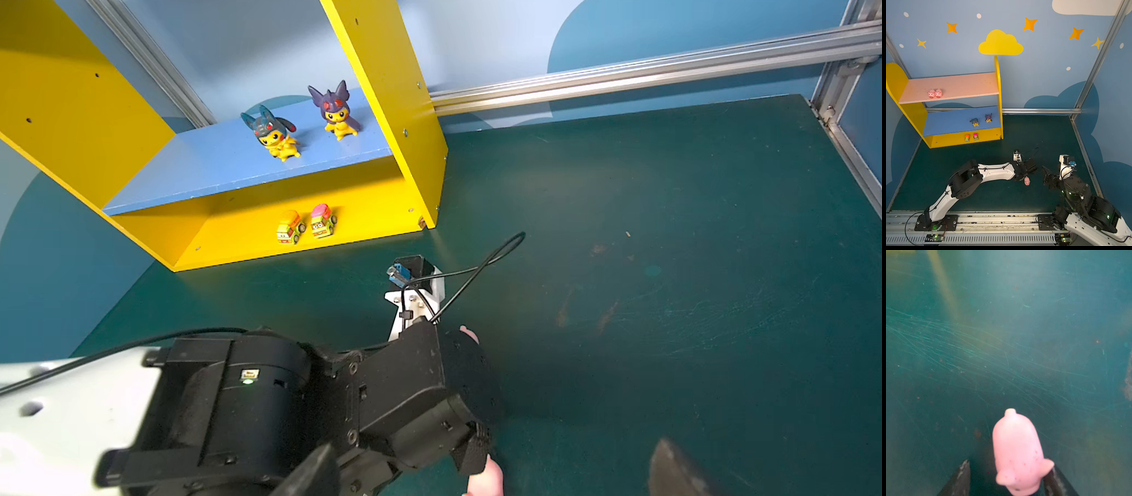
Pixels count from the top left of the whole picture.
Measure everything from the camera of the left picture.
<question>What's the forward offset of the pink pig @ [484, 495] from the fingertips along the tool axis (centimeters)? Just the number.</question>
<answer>13.6</answer>
